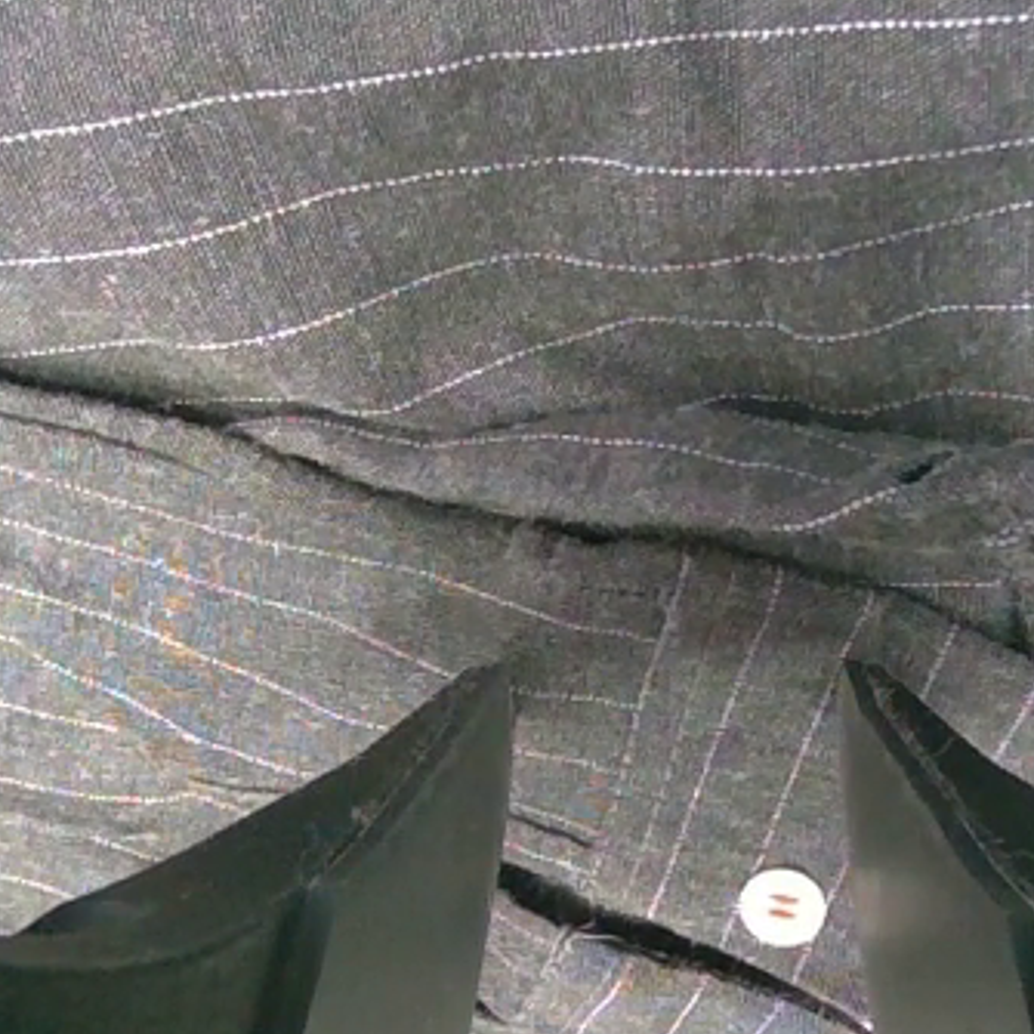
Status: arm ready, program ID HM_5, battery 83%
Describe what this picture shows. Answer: Two dark gripper fingers reach over rumpled grey pinstriped fabric, with a small white button sewn on between them.
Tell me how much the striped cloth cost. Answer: Can't tell the price from a photo.
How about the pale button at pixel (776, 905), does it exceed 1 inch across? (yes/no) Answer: No.
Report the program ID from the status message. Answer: HM_5
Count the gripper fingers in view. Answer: There are two gripper fingers.
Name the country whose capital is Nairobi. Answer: Kenya
